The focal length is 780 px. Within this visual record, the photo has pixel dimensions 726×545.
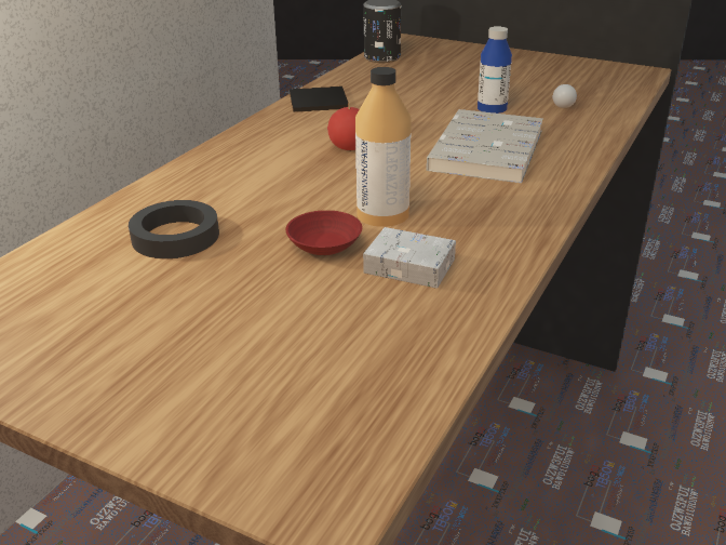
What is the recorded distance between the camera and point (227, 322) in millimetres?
820

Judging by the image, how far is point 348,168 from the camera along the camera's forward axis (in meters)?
1.14

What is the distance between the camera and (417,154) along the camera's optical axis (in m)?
1.18

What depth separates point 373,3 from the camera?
152.6 centimetres

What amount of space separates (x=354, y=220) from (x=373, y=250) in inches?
3.18

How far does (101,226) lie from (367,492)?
0.56 metres

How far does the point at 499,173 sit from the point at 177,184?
0.45 m

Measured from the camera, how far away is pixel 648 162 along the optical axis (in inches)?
63.82

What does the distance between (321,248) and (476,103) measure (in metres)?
0.59

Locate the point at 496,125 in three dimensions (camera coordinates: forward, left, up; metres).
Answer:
(1.217, -0.208, 0.228)

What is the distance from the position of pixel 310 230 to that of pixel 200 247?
13.5 centimetres

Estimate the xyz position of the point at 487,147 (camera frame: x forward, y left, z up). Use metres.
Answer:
(1.146, -0.183, 0.183)

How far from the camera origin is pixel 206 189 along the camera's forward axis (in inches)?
42.82

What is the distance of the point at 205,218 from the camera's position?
0.96 meters

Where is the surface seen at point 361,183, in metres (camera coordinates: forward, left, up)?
(0.975, 0.002, 0.111)

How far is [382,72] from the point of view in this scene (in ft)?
2.99

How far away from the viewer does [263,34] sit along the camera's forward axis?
1.88 meters

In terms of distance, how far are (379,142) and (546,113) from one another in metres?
0.50
